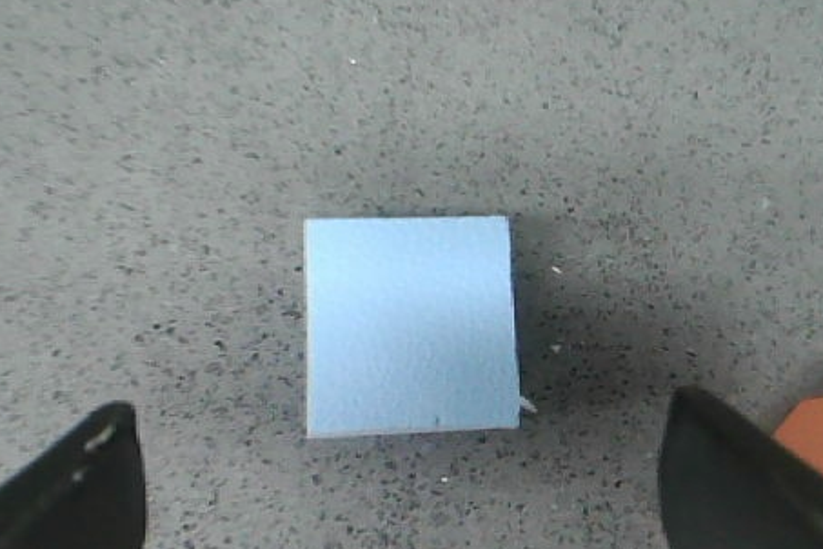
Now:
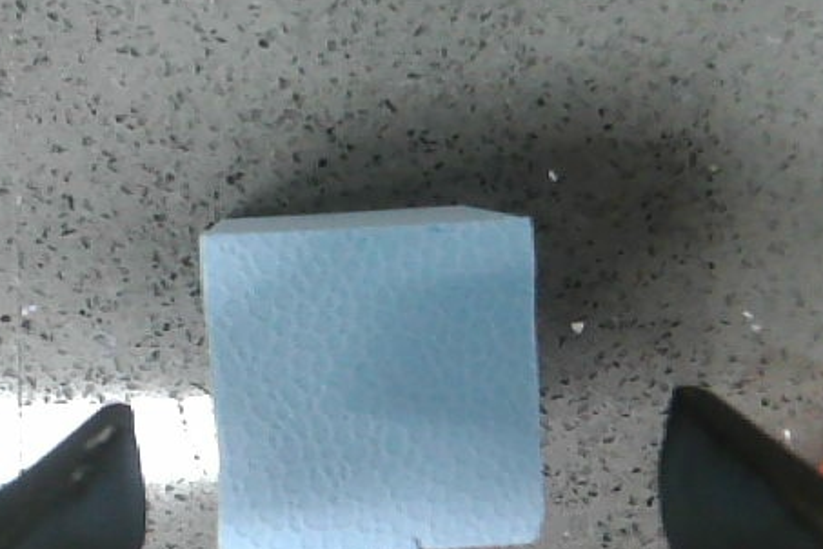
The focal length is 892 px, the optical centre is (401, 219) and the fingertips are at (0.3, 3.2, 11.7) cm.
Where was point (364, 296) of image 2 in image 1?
[402, 260]
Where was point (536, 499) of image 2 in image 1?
[515, 396]
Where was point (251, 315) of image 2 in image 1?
[333, 268]
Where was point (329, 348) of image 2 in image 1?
[380, 290]
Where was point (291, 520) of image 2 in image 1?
[354, 398]
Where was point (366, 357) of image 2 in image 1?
[402, 297]
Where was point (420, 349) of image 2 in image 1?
[436, 294]
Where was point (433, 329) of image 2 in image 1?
[445, 282]
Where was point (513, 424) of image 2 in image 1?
[496, 345]
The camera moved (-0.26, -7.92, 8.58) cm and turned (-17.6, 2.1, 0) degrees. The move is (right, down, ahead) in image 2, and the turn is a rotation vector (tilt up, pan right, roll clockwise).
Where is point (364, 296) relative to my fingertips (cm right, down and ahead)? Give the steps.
Match in image 1: (402, 260)
Lens distortion: small
Without the rotation = (402, 260) rotated by (17.6, -2.1, 0) degrees = (369, -20)
Shift in y = -20 - 296 = -316 px
Pixels from centre = -20 - 219 = -239 px
Depth = (focal length · move down - pixels from centre · move ahead) / shift = (892 · (-7.92) - (-239) · 8.58) / (-316) = (-7064.64 - (-2050.62)) / (-316) = -5014.02 / (-316) = 15.9 cm
Right of the camera = (x - centre x) · depth / focal length = (364 - 401) · 15.9 / 892 = -0.7 cm
Down from the camera = (y - centre y) · depth / focal length = (296 - 219) · 15.9 / 892 = 1.4 cm
Offset = (right, down, depth) - fingertips = (-0.7, 1.4, 15.9) - (0.3, 3.2, 11.7) = (-1.0, -1.8, 4.2) cm
Is that point where the fingertips would close? no
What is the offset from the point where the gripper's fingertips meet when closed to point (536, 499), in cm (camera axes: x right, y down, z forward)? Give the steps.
Match in image 1: (515, 396)
Lens distortion: small
Without the rotation = (515, 396) rotated by (17.6, -2.1, 0) degrees = (480, 119)
Shift in y = 119 - 499 = -380 px
Pixels from centre = 119 - 219 = -100 px
Depth = (focal length · move down - pixels from centre · move ahead) / shift = (892 · (-7.92) - (-100) · 8.58) / (-380) = (-7064.64 - (-858)) / (-380) = -6206.64 / (-380) = 16.3 cm
Right of the camera = (x - centre x) · depth / focal length = (536 - 401) · 16.3 / 892 = 2.5 cm
Down from the camera = (y - centre y) · depth / focal length = (499 - 219) · 16.3 / 892 = 5.1 cm
Offset = (right, down, depth) - fingertips = (2.5, 5.1, 16.3) - (0.3, 3.2, 11.7) = (2.2, 1.9, 4.6) cm
Is that point where the fingertips would close? no
